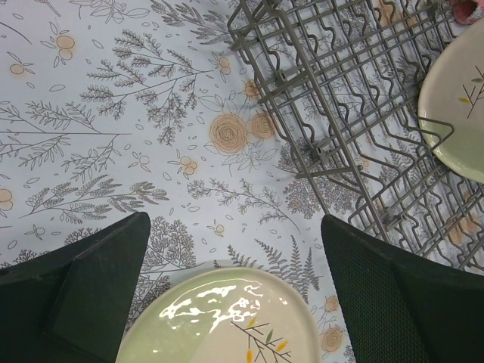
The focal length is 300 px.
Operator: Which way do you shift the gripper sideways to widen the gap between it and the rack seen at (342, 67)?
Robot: left
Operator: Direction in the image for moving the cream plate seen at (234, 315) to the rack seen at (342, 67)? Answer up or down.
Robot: up
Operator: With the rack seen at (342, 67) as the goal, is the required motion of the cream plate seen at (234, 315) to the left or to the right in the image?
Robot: right
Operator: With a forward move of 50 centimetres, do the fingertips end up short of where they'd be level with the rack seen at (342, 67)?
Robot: No.
